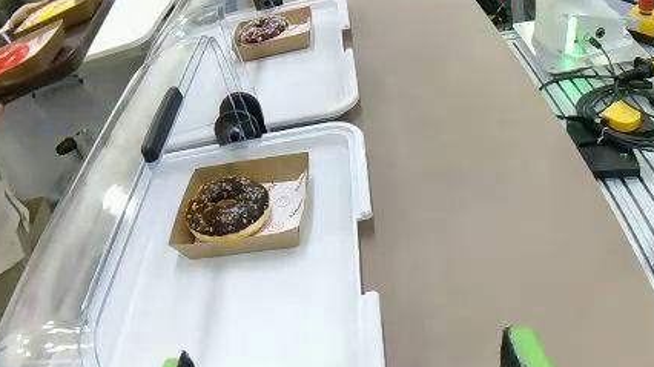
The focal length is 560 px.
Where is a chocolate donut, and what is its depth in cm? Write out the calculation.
Pixel: (229, 208)
Edges: (185, 209), (270, 205)
Apparent size = sqrt((270 - 185)**2 + (209 - 205)**2) = 85 px
Physical size ~ 9.4 cm
Depth = focal length * physical size / apparent size = 560 * 9.4 / 85 = 61.9 cm
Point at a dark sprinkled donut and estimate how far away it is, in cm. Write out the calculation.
Pixel: (263, 29)
Edges: (240, 36), (287, 22)
Apparent size = sqrt((287 - 240)**2 + (36 - 22)**2) = 49 px
Physical size ~ 8.7 cm
Depth = focal length * physical size / apparent size = 560 * 8.7 / 49 = 99.4 cm
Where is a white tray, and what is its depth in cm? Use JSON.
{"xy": [277, 329], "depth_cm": 48.3}
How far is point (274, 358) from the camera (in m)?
0.458
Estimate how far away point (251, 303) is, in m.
0.513
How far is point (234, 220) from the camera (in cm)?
56.9
